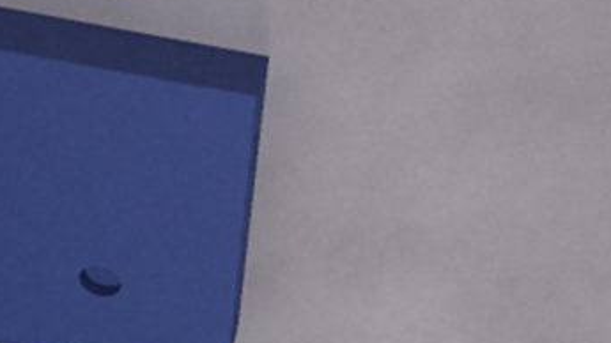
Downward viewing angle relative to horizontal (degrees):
56
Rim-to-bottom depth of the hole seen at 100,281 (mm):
6
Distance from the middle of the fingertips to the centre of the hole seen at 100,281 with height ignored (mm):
124
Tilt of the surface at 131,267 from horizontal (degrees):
0
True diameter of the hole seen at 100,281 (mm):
15
